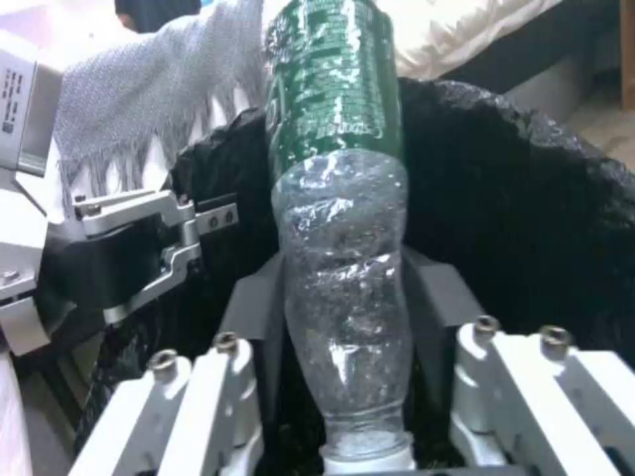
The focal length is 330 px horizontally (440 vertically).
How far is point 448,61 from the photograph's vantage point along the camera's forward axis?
32.27 inches

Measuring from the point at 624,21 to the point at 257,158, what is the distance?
135.6 cm

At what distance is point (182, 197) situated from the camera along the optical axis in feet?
0.662

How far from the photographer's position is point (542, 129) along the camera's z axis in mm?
163

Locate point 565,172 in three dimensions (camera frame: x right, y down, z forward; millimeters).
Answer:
(121, -23, 157)

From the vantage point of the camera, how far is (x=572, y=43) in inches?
41.67

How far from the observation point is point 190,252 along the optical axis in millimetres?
197

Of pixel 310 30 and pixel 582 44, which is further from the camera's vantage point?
pixel 582 44

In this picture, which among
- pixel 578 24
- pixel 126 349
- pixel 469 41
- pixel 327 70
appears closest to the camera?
pixel 327 70

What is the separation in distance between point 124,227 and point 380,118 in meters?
0.135

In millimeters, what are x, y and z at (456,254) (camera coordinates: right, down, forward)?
(89, 10, 207)

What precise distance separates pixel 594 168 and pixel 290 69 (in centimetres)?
14.3

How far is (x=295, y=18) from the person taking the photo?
0.393ft

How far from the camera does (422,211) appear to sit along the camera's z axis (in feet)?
0.699

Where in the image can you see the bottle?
[338,199]

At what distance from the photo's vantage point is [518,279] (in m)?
0.187

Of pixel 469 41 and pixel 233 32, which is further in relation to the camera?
pixel 469 41

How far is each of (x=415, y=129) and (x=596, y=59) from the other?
1552mm
